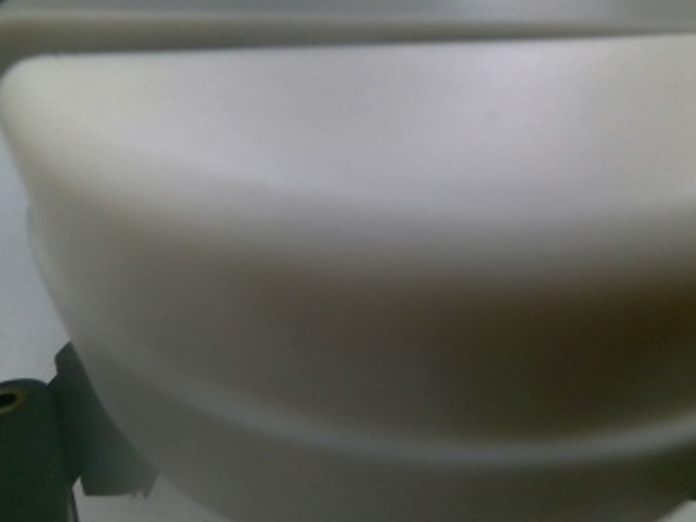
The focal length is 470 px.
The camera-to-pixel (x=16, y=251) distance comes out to 19.2 cm.
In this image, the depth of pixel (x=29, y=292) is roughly 17.5 cm.
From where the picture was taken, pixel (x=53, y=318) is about 16.6 cm away.
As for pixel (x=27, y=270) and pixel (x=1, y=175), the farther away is pixel (x=1, y=175).
